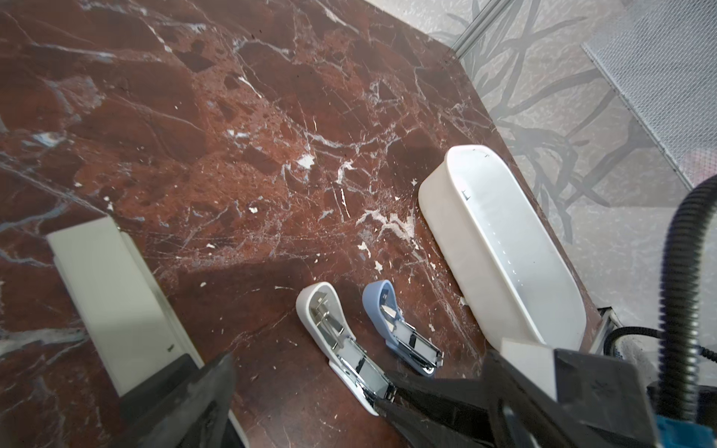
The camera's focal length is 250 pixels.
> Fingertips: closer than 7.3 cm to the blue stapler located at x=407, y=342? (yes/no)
no
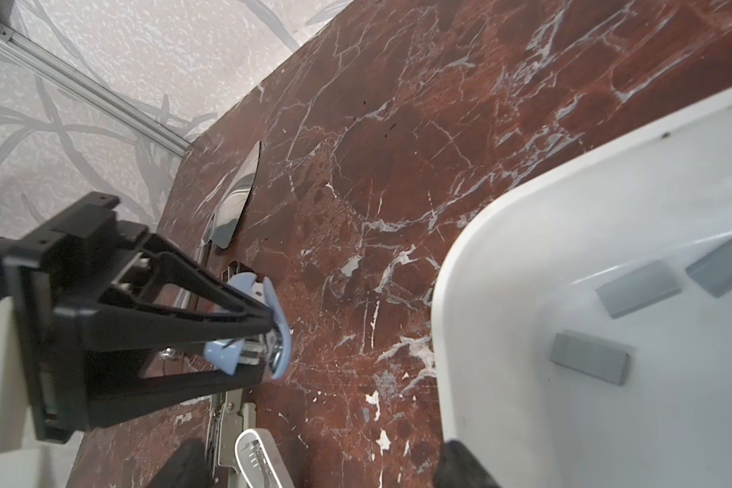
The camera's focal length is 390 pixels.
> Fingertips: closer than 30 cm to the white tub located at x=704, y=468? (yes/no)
yes
